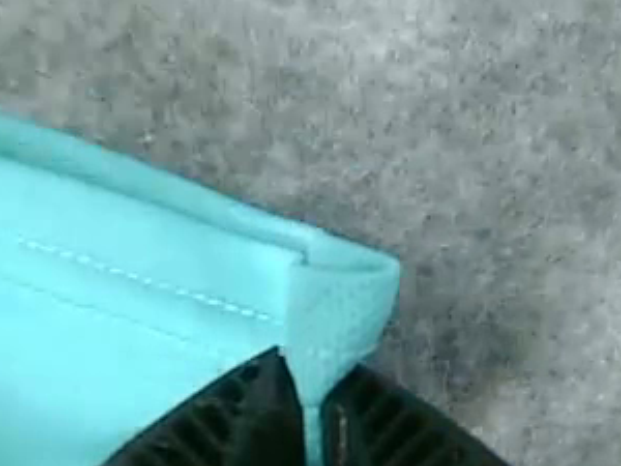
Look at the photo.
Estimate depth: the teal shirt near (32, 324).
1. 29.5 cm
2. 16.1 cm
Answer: 2
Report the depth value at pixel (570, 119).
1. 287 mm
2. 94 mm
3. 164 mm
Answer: 3
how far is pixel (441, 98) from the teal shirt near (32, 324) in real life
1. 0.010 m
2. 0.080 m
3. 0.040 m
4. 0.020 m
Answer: 2
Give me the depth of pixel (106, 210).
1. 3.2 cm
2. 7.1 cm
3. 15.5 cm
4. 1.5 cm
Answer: 3
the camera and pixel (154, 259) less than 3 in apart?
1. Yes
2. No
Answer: 2
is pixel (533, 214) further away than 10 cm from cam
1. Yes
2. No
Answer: 1
